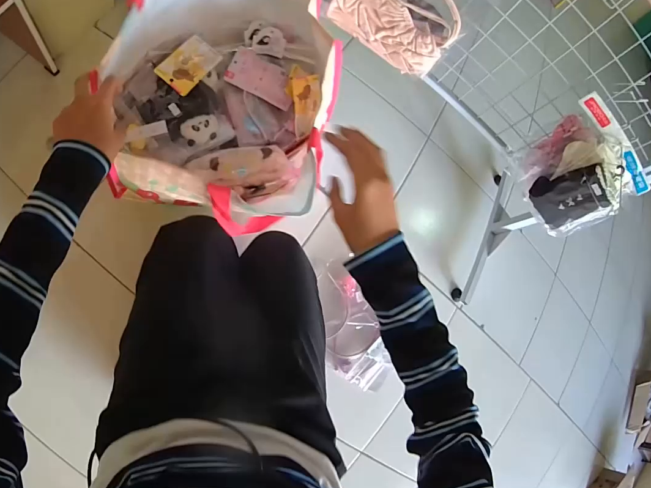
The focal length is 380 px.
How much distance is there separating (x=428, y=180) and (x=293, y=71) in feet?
1.422

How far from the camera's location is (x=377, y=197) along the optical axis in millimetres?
346

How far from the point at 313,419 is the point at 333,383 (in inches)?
12.18

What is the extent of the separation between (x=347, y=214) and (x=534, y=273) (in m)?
0.874

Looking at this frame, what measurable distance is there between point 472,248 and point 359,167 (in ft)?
2.202

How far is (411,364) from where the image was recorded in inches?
15.27

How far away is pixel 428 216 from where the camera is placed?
0.888 m

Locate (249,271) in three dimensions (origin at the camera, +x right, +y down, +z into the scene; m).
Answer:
(-0.105, 0.039, 0.520)

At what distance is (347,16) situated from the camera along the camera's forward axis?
0.511 m

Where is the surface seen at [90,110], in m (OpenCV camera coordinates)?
(-0.225, -0.132, 0.299)

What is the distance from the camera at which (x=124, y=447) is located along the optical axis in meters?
0.342

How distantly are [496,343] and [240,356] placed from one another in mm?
747

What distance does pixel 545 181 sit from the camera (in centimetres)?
53.1

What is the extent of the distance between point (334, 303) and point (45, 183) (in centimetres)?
56.7

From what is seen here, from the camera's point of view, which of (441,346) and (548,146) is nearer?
(441,346)

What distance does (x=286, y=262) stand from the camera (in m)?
0.565

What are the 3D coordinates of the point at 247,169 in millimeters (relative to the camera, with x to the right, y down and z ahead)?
(-123, -119, 583)

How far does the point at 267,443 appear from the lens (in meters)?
0.383

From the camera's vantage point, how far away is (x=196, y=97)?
56.5cm
